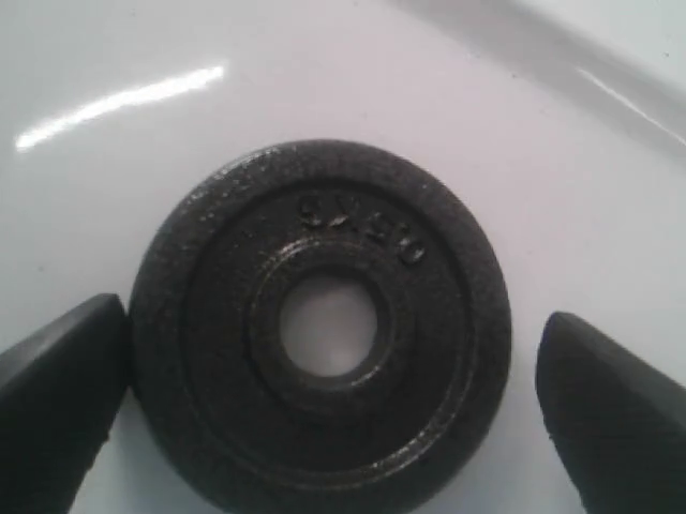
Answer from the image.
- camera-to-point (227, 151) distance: 133 mm.
